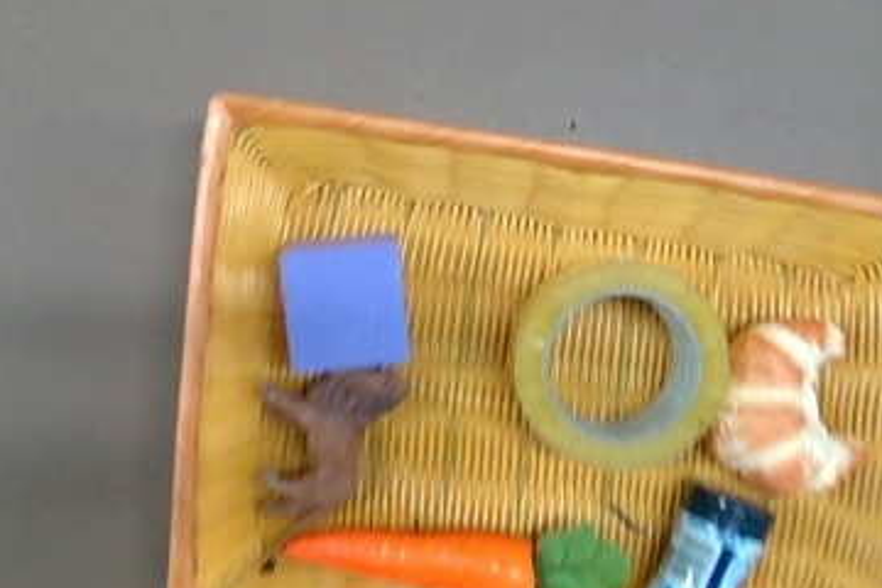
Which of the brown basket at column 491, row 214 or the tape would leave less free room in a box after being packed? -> the brown basket
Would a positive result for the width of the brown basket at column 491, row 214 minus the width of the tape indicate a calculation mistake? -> no
